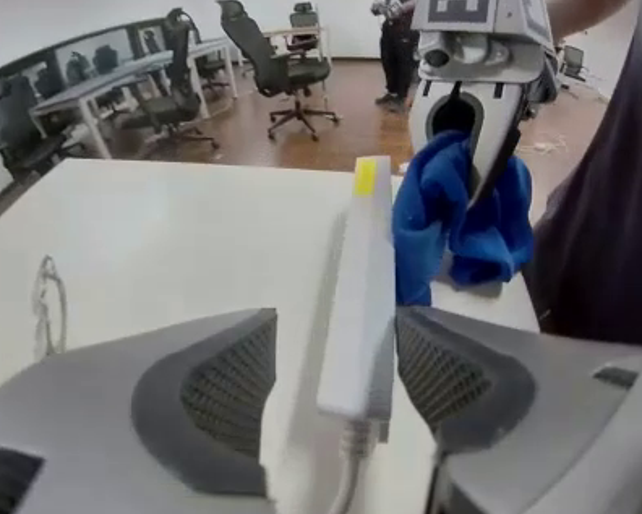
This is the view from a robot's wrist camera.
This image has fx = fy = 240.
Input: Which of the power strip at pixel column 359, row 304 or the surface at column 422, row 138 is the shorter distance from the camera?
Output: power strip at pixel column 359, row 304
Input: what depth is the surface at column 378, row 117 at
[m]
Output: 2.076
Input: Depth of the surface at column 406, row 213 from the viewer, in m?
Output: 0.152
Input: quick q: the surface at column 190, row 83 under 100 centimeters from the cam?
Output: no
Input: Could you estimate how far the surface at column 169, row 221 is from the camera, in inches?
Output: 9.9
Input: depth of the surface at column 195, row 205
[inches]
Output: 10.4
